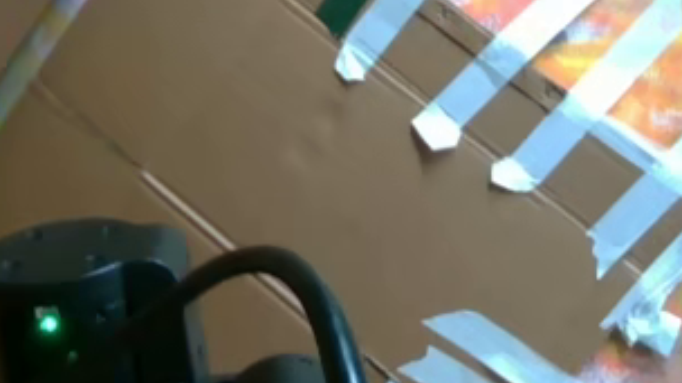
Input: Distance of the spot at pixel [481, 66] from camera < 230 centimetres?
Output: yes
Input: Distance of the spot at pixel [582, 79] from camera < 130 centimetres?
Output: yes
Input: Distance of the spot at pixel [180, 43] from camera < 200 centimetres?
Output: yes
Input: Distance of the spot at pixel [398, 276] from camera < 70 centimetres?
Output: no
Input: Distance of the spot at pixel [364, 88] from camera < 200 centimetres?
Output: yes
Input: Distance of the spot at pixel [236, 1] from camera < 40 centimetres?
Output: no
